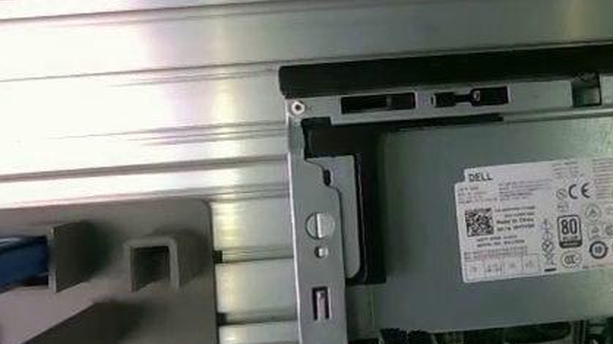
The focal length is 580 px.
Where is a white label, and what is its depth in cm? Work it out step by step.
Location: (549, 217)
Opposite edges: (553, 161), (564, 272)
Size in the image = sqrt((564 - 553)^2 + (272 - 161)^2) = 112 px
True size: about 4.2 cm
Distance = focal length * true size / size in the image = 580 * 4.2 / 112 = 21.8 cm
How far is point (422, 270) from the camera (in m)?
0.22
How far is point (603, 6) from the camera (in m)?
0.38
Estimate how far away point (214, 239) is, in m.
0.37
